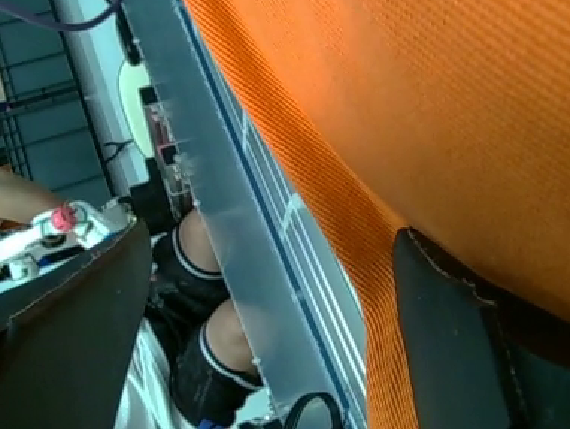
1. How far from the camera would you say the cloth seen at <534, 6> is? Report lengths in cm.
approximately 6.9 cm
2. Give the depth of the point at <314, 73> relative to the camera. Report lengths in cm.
approximately 14.3 cm
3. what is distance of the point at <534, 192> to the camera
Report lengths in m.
approximately 0.087 m
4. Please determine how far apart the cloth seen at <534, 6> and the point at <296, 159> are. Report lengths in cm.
approximately 10.0 cm
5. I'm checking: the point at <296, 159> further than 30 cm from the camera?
no
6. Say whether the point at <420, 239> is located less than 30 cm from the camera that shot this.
yes
